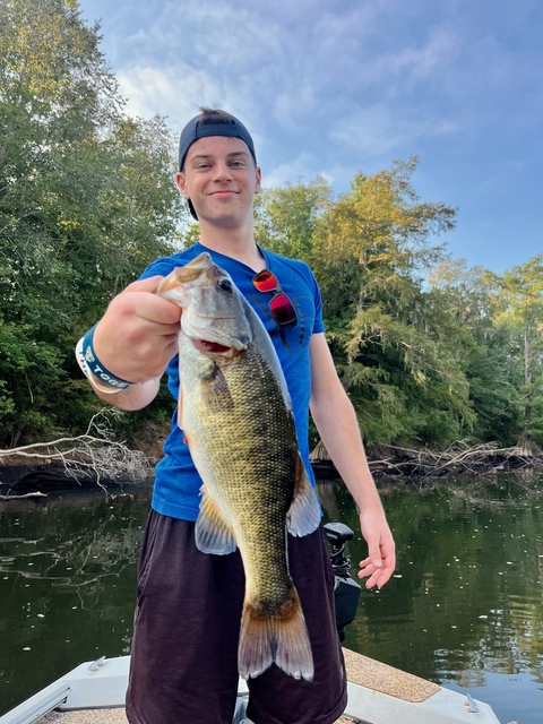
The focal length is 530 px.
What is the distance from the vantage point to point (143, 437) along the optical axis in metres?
17.5

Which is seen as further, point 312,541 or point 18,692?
point 18,692

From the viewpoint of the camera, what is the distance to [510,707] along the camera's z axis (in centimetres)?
437

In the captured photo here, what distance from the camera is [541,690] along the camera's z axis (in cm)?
462

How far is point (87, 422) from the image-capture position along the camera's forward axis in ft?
54.6

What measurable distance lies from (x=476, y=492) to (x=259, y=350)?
55.6 ft

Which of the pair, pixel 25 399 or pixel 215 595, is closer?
pixel 215 595

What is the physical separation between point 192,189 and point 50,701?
2526 millimetres

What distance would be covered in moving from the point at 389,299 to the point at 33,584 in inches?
728

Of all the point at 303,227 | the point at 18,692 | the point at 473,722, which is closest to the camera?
the point at 473,722

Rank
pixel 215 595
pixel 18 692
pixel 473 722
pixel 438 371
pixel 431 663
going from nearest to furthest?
pixel 215 595, pixel 473 722, pixel 18 692, pixel 431 663, pixel 438 371

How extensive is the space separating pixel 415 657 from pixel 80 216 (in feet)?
45.5

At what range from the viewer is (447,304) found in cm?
2350

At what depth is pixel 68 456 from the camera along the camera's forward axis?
1435 centimetres

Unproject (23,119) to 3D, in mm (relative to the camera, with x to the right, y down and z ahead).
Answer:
(-6303, -6159, 13531)

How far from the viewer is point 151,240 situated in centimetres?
1897

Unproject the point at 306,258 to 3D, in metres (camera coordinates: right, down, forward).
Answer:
(1.56, -4.67, 24.05)

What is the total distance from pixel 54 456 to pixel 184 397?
11436mm

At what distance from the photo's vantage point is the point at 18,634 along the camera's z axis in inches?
210

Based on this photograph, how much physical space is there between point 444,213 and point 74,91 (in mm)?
14813

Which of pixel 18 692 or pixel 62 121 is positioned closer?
pixel 18 692

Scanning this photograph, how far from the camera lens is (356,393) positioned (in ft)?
72.7

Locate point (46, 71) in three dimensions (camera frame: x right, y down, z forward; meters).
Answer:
(-6.92, -8.95, 16.44)
